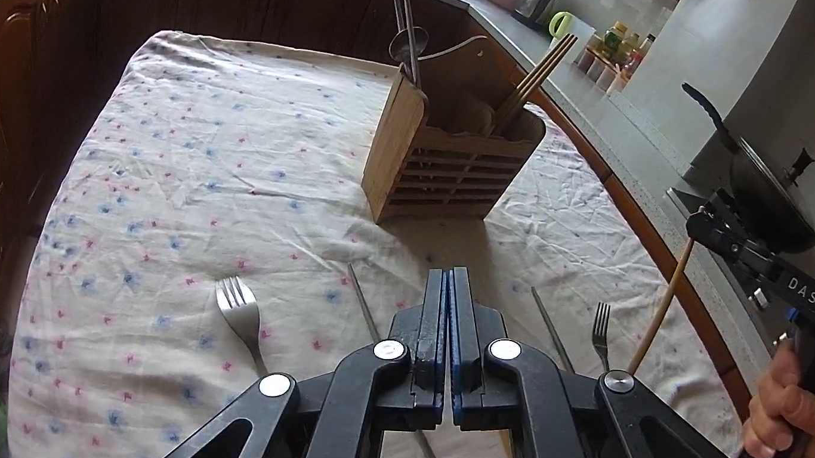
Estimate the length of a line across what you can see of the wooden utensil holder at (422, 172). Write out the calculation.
Real size ≈ 15.3 cm
Opposite edges: (373, 141), (509, 184)
Size in pixels = √((509 - 373)² + (184 - 141)²) = 143 px
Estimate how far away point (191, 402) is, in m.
0.16
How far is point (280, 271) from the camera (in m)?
0.27
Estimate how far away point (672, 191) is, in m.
0.65
